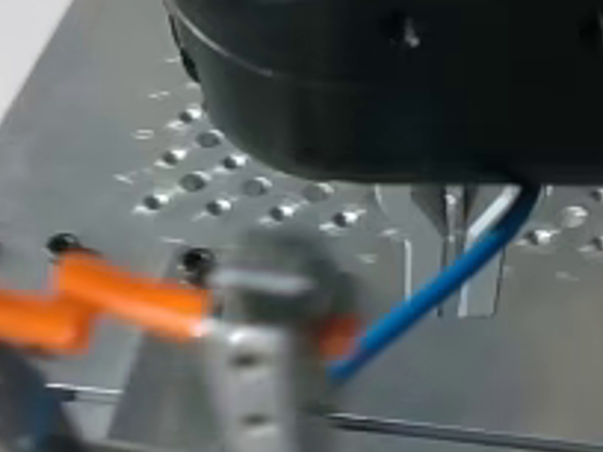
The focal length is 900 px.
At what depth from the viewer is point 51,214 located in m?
0.289

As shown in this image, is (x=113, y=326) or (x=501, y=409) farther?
(x=113, y=326)

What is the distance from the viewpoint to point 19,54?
1467 mm

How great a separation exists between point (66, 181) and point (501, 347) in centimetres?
14.8

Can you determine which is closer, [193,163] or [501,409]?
[501,409]

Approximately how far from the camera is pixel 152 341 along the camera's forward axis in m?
0.250

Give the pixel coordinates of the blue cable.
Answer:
(418,299)

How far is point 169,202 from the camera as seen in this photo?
0.289 m

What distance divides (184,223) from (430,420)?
100 mm

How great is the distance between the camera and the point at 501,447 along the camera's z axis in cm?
22.6

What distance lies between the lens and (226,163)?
0.982 feet

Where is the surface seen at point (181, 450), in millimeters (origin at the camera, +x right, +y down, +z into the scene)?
(-30, 56, 228)

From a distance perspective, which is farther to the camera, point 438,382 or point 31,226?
point 31,226

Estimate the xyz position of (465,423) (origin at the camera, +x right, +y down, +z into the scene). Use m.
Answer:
(0.043, 0.052, 0.231)

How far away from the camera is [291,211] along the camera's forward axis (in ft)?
0.930

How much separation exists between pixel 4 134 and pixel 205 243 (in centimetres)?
8.8

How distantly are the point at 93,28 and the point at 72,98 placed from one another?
40mm

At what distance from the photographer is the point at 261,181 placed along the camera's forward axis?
29.3cm
